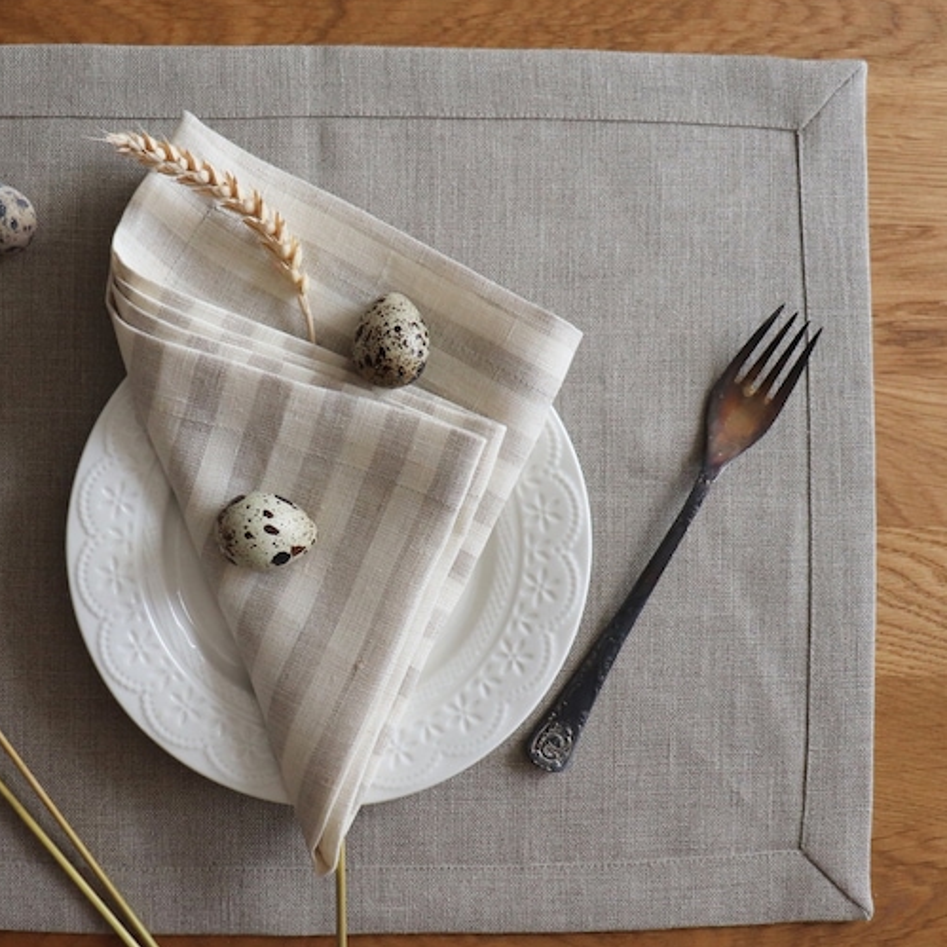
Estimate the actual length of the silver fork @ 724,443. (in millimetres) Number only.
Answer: 205
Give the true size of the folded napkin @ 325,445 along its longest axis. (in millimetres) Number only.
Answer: 261
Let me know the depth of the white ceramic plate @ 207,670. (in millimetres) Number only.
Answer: 589
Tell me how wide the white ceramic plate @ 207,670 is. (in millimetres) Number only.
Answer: 189
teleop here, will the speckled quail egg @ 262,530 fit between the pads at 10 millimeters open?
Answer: nope
